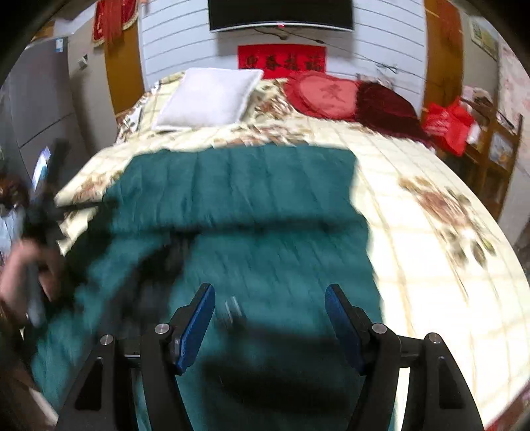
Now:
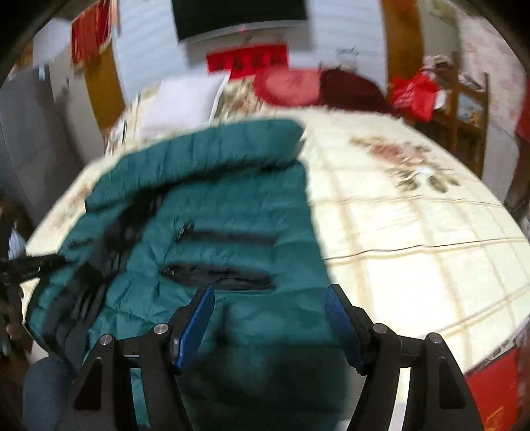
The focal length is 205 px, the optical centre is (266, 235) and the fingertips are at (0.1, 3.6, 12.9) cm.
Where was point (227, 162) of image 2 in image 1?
[280, 217]
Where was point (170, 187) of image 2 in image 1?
[199, 230]
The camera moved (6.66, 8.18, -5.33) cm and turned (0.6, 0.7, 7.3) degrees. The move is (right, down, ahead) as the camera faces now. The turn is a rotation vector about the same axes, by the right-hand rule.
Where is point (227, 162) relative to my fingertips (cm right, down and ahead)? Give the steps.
Same point in image 1: (280, 217)
Lens distortion: small
Corrected for the turn = (280, 217) rotated by (-0.6, -0.7, -7.3) degrees = (275, 218)
Disparity in y = 218 − 162 = 56 px
Pixels from centre = 218 − 235 = -17 px
Depth = (focal length × move down − pixels from centre × move ahead) / disparity = (205 × 8.18 − (-17) × (-5.33)) / 56 = (1676.9 − 90.61) / 56 = 1586.29 / 56 = 28.3 cm
Right of the camera ≈ -5.8 cm
Down from the camera ≈ -10.7 cm
From the fingertips = (right, down, depth) − fingertips = (-5.8, -10.7, 28.3) − (0.1, 3.6, 12.9) = (-5.9, -14.3, 15.4) cm
Would closing now pinch that exact spot? no
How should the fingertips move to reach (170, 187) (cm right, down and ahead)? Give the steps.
Same point in image 1: (199, 230)
Lens distortion: too large to triangulate
Estimated depth ≈ 29.2 cm
Right of the camera ≈ -15.2 cm
Down from the camera ≈ -7.5 cm
From the fingertips = (right, down, depth) − fingertips = (-15.2, -7.5, 29.2) − (0.1, 3.6, 12.9) = (-15.3, -11.1, 16.3) cm
Would closing now pinch that exact spot? no
